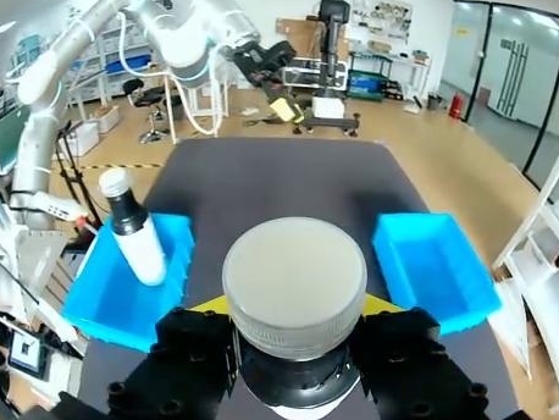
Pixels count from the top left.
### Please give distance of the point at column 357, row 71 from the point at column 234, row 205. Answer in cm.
386.4 cm

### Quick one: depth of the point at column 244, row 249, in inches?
3.2 in

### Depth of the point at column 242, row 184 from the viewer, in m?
0.609 m

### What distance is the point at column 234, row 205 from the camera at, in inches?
21.9 in

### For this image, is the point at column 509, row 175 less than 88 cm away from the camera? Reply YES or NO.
NO

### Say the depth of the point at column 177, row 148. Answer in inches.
28.8 in

